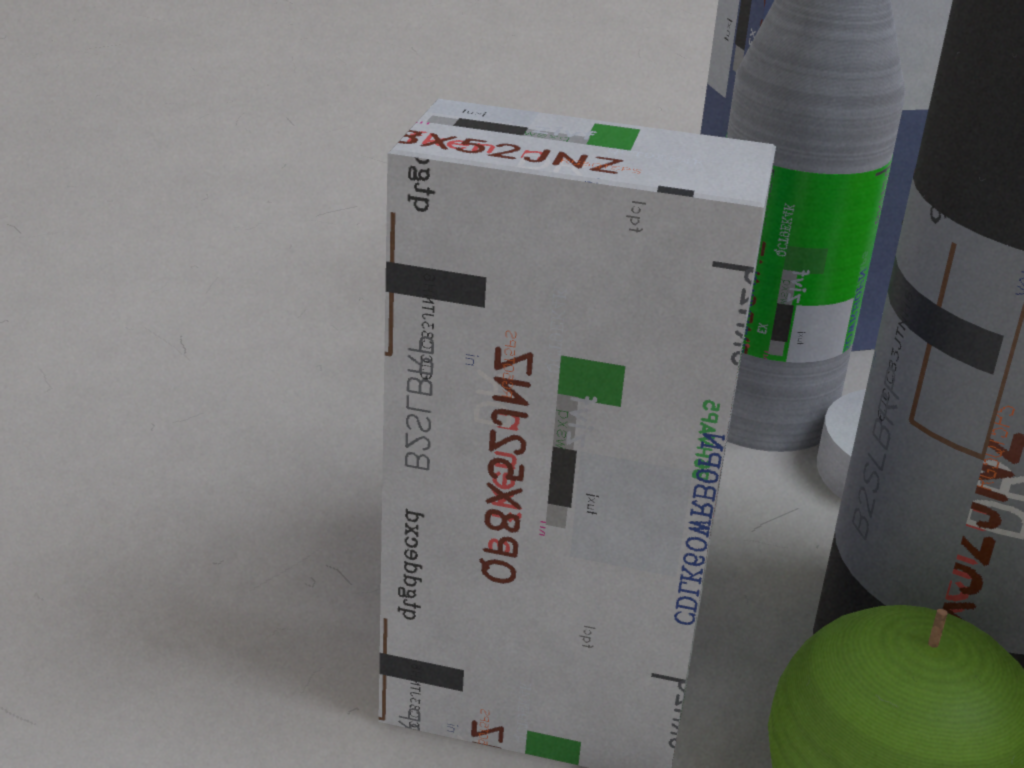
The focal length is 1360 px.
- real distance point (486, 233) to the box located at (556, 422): 50 millimeters
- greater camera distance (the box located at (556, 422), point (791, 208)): Point (791, 208)
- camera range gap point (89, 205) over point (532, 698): 321 millimeters
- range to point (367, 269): 649 millimeters
